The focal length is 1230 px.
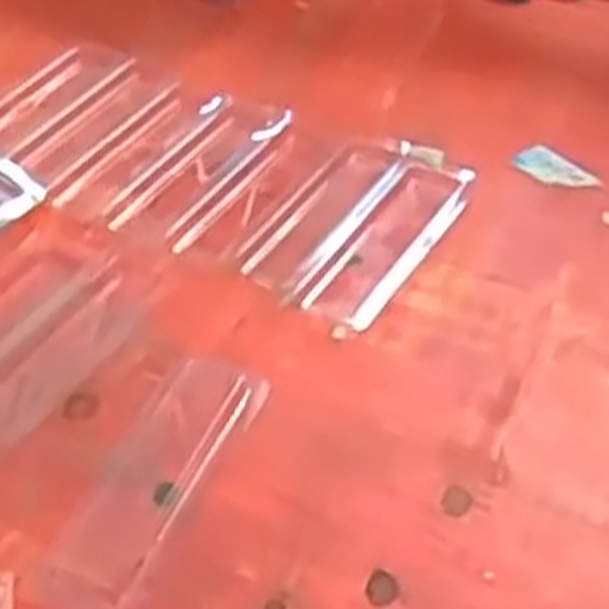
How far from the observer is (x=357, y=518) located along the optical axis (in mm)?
500

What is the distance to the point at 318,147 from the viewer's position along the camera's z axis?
67.9 centimetres

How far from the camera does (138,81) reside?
28.50 inches

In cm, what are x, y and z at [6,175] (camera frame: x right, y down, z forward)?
(-15.5, -6.7, 62.8)

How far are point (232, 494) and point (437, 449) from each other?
3.48 inches

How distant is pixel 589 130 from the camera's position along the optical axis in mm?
697

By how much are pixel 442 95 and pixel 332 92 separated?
0.217 feet

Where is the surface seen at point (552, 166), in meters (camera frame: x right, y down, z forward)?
(0.134, -0.075, 0.670)

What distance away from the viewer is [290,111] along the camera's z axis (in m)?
0.686

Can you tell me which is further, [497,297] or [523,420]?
[497,297]

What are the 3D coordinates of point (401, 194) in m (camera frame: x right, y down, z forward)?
(0.050, -0.057, 0.637)

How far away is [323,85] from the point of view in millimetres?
723

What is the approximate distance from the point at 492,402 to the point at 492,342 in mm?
39

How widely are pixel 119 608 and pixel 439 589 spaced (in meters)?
0.120

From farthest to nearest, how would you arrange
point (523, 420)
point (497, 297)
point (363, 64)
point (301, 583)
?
point (363, 64), point (497, 297), point (523, 420), point (301, 583)

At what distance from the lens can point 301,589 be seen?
1.553 feet

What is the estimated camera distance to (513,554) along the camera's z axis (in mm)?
491

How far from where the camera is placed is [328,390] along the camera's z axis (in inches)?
21.66

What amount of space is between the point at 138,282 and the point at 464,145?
0.209m

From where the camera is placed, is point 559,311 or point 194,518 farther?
point 559,311

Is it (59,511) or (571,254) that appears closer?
(59,511)

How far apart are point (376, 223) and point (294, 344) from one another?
3.57 inches

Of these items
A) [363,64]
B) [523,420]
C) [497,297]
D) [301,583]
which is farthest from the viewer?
[363,64]
